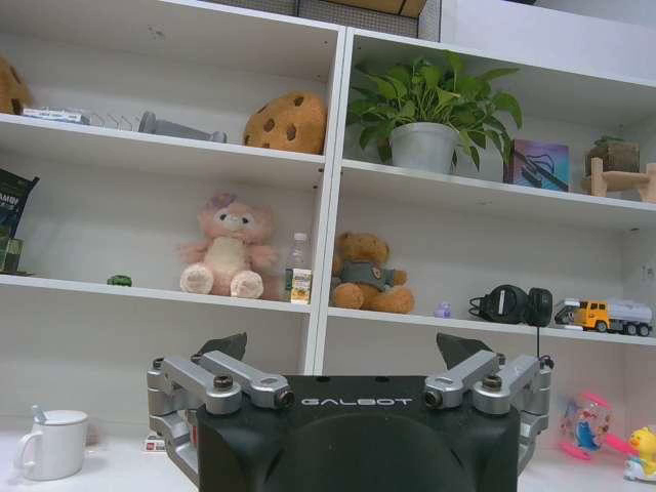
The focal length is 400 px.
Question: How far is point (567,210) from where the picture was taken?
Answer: 110 centimetres

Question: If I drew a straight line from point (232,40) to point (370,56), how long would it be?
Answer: 37 centimetres

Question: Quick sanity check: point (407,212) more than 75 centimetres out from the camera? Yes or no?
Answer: Yes

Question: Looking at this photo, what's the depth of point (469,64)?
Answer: 105 centimetres

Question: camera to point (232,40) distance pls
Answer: 106 centimetres

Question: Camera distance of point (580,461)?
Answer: 107 centimetres

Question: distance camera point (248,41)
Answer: 106 centimetres

